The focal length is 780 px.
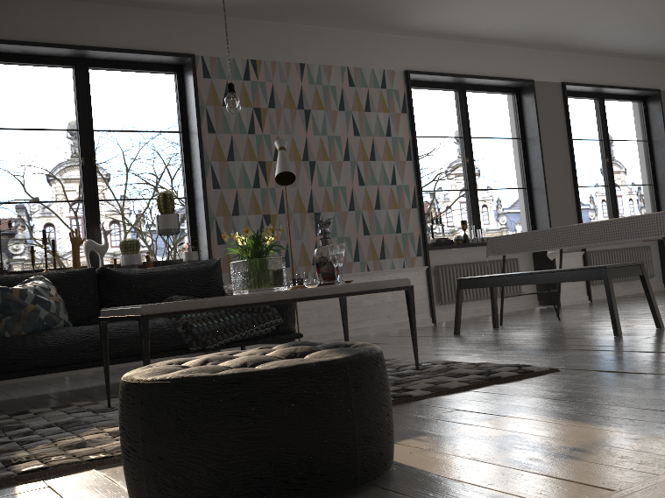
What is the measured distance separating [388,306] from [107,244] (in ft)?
8.96

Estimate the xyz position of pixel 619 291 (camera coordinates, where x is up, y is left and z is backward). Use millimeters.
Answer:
(-530, -3622, -9666)

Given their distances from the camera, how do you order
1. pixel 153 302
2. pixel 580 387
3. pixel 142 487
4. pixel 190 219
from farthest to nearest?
1. pixel 190 219
2. pixel 153 302
3. pixel 580 387
4. pixel 142 487

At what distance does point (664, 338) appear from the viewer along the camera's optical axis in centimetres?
455

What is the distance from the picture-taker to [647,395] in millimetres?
2810

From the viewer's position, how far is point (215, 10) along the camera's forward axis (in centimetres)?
679

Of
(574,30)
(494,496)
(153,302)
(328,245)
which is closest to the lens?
(494,496)

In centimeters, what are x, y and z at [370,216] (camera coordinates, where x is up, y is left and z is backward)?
(32, -37, -755)

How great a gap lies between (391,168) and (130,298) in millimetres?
3392

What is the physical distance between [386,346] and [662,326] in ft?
6.52

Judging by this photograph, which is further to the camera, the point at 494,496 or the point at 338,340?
the point at 338,340

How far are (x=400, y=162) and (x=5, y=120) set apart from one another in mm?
31850

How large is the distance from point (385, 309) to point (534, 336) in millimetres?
2251

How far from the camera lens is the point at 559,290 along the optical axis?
7.11m

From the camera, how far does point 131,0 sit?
251 inches

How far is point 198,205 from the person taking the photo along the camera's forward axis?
678cm

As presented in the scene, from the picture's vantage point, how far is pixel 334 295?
3.85m

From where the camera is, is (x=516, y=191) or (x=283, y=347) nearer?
(x=283, y=347)

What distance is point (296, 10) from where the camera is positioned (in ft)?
22.8

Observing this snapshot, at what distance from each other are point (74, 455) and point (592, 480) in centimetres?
177

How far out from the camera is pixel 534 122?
8.82 m

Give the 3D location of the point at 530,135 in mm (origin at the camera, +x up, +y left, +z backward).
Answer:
(1322, -2298, -8879)
